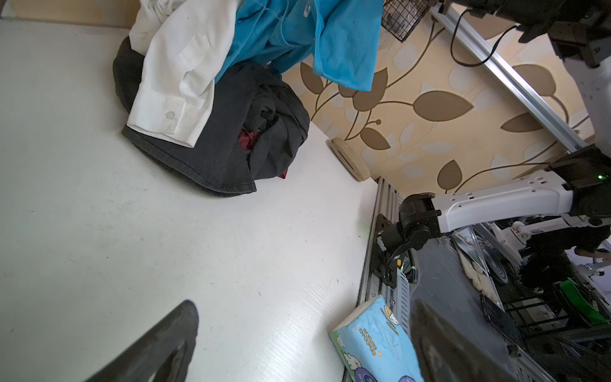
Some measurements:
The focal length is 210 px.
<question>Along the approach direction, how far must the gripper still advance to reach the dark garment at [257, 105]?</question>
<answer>Approximately 35.5 cm.</answer>
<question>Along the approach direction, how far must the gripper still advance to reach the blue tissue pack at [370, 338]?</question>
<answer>Approximately 11.2 cm.</answer>
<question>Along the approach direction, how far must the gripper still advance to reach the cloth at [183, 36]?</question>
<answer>Approximately 30.0 cm.</answer>
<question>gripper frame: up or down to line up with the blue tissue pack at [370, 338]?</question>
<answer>Down.</answer>
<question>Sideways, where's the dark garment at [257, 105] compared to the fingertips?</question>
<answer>Left by 8.1 cm.</answer>
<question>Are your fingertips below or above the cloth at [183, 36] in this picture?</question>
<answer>Below.</answer>
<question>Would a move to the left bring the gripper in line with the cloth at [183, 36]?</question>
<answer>Yes.</answer>
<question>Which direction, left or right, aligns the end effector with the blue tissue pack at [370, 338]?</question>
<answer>Right.</answer>
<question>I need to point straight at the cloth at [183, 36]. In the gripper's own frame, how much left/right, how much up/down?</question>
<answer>Left by 16.7 cm, then up by 13.4 cm.</answer>
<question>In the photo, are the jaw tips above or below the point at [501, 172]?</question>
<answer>Below.</answer>
